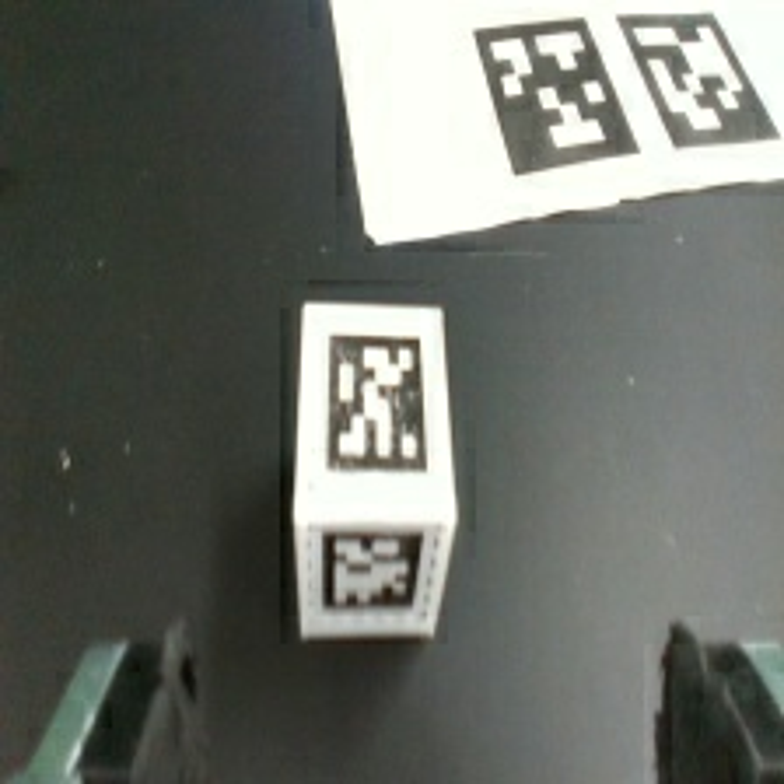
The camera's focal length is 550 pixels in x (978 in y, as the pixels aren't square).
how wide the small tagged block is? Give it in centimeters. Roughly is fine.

3 centimetres

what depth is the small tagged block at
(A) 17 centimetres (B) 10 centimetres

(B) 10 centimetres

